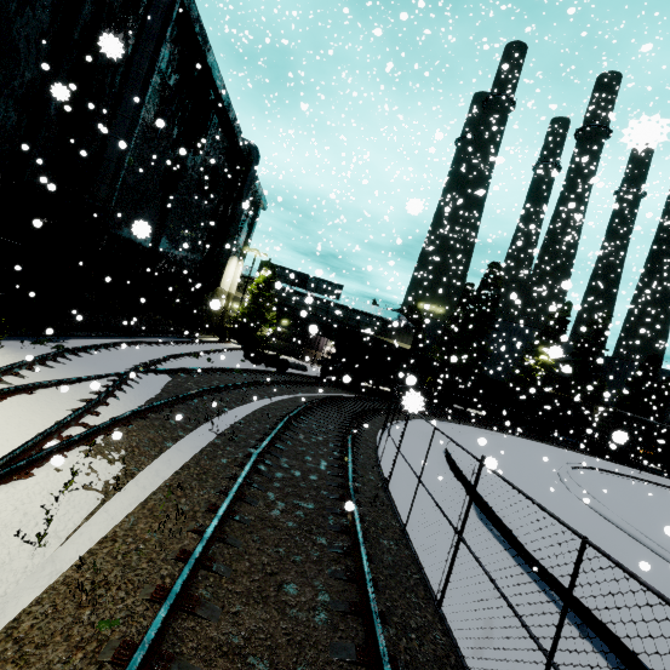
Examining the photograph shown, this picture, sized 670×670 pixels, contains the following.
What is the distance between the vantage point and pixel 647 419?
39.6 metres

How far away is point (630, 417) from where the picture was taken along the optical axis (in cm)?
3932

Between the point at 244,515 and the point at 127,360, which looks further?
the point at 127,360

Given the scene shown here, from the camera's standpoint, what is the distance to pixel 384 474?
1096 centimetres

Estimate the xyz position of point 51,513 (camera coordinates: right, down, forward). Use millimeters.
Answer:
(-3398, 2135, 4546)

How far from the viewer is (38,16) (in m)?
11.0

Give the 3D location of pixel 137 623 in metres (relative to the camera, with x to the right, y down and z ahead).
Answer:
(-1.76, 2.56, 3.42)

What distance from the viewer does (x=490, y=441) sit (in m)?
24.4

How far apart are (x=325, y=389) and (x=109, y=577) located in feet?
69.5

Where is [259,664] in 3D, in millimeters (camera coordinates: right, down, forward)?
(-672, 2925, 3457)

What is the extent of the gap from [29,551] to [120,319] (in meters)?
19.4

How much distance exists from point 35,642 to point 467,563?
21.2ft

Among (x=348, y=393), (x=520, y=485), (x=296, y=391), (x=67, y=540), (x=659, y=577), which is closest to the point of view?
(x=67, y=540)

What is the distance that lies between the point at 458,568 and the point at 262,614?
4.13 m

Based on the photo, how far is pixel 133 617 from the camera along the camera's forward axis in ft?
11.4

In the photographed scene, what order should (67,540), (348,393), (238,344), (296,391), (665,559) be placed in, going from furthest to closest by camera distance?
(238,344), (348,393), (296,391), (665,559), (67,540)

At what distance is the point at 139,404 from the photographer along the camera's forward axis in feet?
31.5

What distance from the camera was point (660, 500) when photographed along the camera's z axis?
2415 centimetres

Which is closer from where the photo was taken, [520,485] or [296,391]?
[520,485]

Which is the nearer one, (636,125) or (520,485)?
(636,125)

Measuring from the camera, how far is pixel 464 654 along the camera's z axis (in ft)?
15.4

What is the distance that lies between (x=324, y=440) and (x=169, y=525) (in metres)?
7.17

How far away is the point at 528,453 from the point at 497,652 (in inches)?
874
